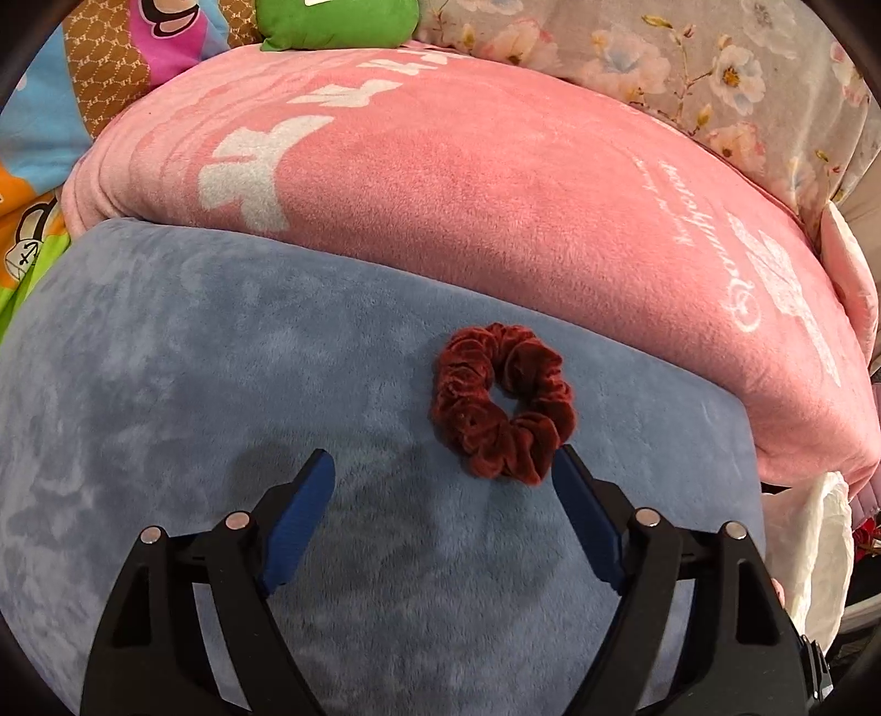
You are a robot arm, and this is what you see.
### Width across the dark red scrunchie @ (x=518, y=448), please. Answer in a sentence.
The physical width of the dark red scrunchie @ (x=518, y=448) comes out to 2.6 in.

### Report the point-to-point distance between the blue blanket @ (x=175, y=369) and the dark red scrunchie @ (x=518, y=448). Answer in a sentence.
Between the blue blanket @ (x=175, y=369) and the dark red scrunchie @ (x=518, y=448), the distance is 7.3 in.

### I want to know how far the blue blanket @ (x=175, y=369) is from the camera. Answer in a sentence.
The blue blanket @ (x=175, y=369) lies at roughly 5.9 in from the camera.

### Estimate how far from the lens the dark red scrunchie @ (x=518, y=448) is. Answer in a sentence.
The dark red scrunchie @ (x=518, y=448) has a depth from the camera of 5.5 in.

